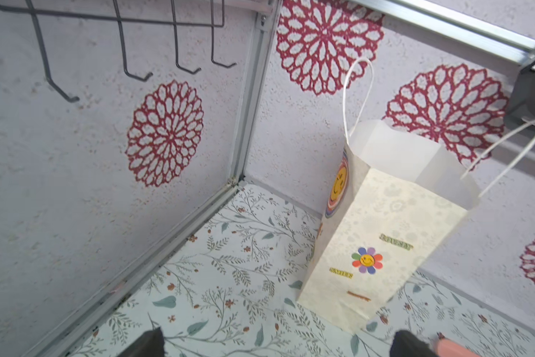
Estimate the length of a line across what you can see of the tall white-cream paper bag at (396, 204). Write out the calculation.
True span ~ 33.1 cm
Endpoints: (349, 331), (422, 137)
Span in pixels = sqrt((422 - 349)**2 + (331 - 137)**2) = 207 px
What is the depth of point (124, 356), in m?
0.073
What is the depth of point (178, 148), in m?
0.436
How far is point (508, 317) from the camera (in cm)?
56.7
